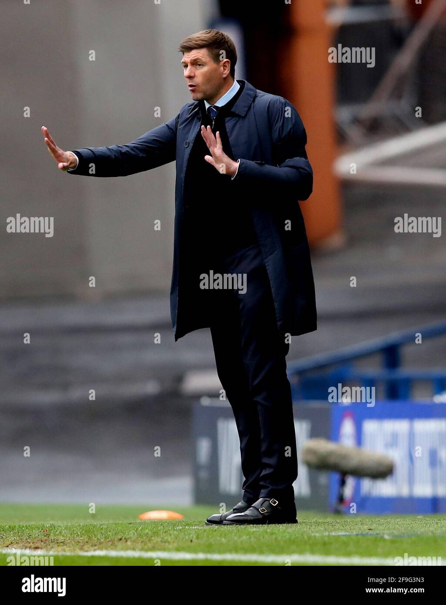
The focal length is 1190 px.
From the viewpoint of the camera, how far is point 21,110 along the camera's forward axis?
25828 mm

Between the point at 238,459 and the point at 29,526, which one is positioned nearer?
the point at 29,526

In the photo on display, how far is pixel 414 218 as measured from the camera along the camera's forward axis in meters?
30.6

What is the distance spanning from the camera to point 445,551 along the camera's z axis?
15.4 feet

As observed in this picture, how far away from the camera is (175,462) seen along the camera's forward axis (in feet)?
61.3

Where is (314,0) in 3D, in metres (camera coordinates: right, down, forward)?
(2.26, -7.47, 29.45)

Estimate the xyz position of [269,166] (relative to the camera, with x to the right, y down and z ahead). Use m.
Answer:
(0.20, -0.59, 5.18)

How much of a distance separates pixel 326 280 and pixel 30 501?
14.1 meters

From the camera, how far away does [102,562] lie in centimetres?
452

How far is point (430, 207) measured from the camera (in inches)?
1227

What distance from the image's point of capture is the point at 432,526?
18.6 ft

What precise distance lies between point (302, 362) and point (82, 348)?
1037 centimetres

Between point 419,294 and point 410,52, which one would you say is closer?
point 419,294

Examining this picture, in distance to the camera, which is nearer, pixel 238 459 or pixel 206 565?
pixel 206 565

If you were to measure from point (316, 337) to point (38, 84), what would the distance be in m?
8.17

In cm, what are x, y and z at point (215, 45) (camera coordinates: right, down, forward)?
(-4, -116, 536)

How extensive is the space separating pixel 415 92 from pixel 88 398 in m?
17.6

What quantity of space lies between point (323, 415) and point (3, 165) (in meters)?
15.1

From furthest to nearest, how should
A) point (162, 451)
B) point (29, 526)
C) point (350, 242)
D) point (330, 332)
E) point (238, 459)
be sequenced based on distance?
1. point (350, 242)
2. point (330, 332)
3. point (162, 451)
4. point (238, 459)
5. point (29, 526)

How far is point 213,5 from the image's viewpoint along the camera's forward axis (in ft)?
92.3

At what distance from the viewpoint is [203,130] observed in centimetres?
515

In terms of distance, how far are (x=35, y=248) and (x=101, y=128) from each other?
10.1 ft

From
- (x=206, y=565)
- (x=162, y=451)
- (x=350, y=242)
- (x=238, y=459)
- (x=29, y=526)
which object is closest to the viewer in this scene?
(x=206, y=565)
